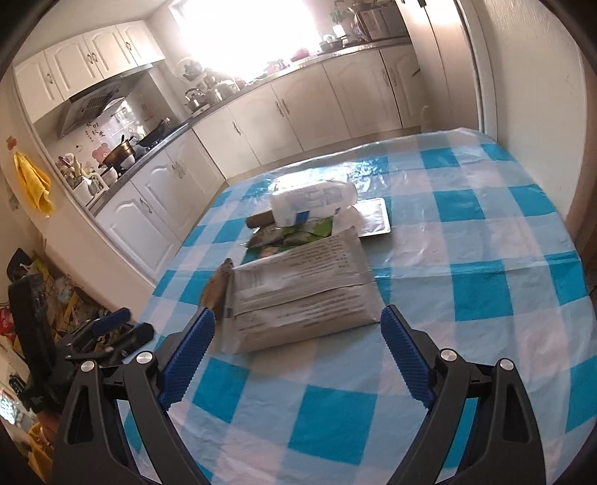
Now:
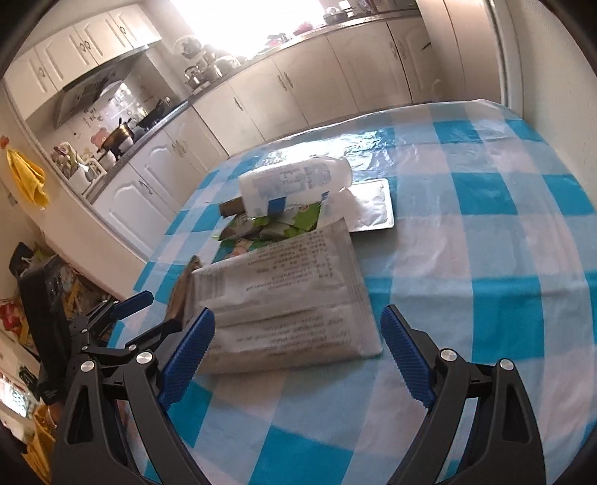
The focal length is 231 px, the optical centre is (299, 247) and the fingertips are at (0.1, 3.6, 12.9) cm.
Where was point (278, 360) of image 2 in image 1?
[311, 329]
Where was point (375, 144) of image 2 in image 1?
[373, 170]
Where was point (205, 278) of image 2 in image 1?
[244, 273]
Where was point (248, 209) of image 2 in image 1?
[277, 220]
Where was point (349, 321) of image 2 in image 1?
[363, 296]
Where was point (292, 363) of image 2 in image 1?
[320, 333]
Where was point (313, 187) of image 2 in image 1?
[329, 204]
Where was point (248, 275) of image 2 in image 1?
[283, 268]
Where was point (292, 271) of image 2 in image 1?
[318, 264]
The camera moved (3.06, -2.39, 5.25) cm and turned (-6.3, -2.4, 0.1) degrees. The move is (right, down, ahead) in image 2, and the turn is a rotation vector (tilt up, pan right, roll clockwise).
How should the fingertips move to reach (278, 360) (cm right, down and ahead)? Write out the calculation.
Same point in image 1: (311, 329)
Lens distortion: too large to triangulate
Depth ≈ 13.0 cm
Right of the camera ≈ -1.3 cm
Down from the camera ≈ 7.0 cm
From the fingertips = (right, down, depth) - fingertips = (-1.3, 7.0, 13.0) - (0.1, 3.6, 12.9) = (-1.4, 3.4, 0.1) cm
Would closing now pinch that exact spot? no
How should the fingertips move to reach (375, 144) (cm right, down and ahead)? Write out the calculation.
Same point in image 1: (373, 170)
Lens distortion: too large to triangulate
Depth ≈ 25.2 cm
Right of the camera ≈ 9.3 cm
Down from the camera ≈ -12.7 cm
From the fingertips = (right, down, depth) - fingertips = (9.3, -12.7, 25.2) - (0.1, 3.6, 12.9) = (9.2, -16.3, 12.3) cm
Would closing now pinch that exact spot? no
